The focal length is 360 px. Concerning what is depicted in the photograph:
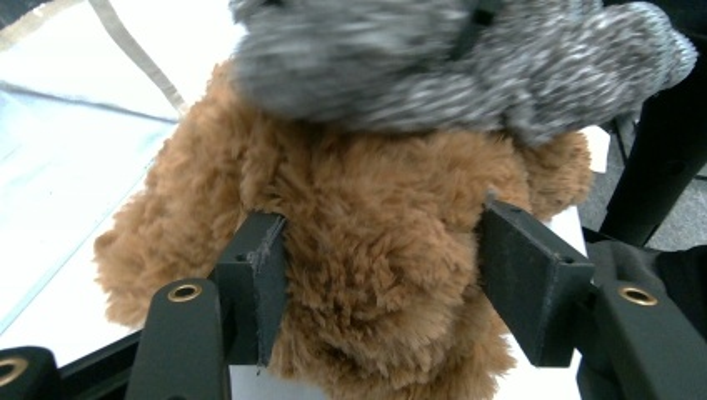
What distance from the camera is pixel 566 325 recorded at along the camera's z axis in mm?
68

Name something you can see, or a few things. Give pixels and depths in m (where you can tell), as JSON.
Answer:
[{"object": "cloth", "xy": [447, 60]}, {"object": "bear", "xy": [376, 219], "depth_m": 0.088}]

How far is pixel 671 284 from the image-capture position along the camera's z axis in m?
0.28

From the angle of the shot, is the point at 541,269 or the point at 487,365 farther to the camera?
the point at 487,365

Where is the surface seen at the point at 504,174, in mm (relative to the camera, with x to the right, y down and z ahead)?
(39, -6, 92)

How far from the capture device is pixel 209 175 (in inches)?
3.68

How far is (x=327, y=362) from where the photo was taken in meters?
0.09

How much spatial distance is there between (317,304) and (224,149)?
0.150ft

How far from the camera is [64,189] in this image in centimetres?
23.2

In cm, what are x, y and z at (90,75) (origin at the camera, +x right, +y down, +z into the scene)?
(-22.5, -10.6, 30.8)

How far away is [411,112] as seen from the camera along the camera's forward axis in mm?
91

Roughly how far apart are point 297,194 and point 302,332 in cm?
3.5

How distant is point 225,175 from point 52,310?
16.4 centimetres

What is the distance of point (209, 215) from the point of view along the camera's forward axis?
94 mm

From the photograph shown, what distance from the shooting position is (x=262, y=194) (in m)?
0.09

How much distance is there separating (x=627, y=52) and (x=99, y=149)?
298 mm

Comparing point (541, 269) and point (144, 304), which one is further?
point (144, 304)
